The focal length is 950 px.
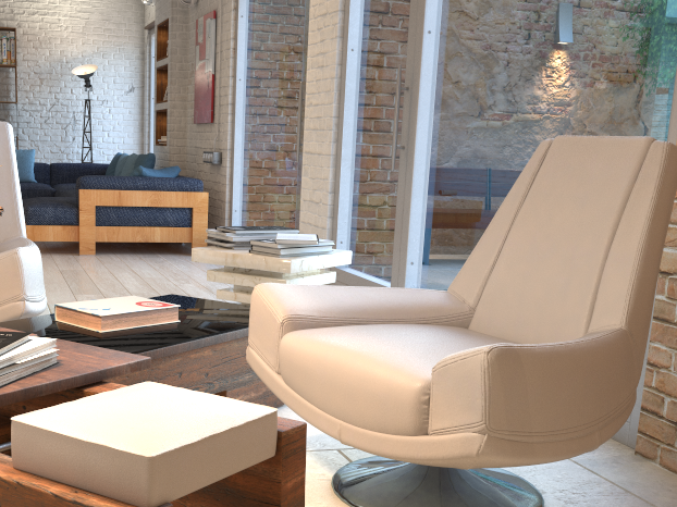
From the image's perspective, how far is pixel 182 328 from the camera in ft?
9.92

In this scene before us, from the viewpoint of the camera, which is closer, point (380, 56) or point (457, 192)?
point (457, 192)

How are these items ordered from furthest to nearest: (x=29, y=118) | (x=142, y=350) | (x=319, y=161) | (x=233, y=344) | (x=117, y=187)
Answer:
(x=29, y=118) > (x=117, y=187) > (x=319, y=161) > (x=233, y=344) > (x=142, y=350)

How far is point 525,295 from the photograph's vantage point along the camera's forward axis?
2.81 m

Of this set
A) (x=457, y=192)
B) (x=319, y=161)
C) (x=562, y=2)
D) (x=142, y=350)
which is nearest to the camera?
(x=142, y=350)

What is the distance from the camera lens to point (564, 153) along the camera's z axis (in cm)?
291

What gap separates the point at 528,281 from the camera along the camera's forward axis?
2817 mm

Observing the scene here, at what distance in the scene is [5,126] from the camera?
4.10 m

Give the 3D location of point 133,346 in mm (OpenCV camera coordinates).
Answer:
(-595, 268, 2705)

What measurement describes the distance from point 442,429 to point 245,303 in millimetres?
1943

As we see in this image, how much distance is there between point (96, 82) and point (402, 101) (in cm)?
789

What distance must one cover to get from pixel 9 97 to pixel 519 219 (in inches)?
398

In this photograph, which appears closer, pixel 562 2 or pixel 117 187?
pixel 562 2

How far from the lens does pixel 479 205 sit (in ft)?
14.1

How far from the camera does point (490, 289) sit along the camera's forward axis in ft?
9.51

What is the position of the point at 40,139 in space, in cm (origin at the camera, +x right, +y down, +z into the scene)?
(-375, -143, 1191)

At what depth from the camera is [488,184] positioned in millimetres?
4235

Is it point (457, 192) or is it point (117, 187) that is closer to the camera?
point (457, 192)

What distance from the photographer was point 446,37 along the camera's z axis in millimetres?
4639

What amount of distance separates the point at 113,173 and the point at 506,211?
27.6 feet

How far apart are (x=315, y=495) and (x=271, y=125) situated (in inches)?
198

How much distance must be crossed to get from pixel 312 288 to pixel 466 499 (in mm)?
774

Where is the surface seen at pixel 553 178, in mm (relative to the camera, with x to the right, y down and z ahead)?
(624, -211, 2891)
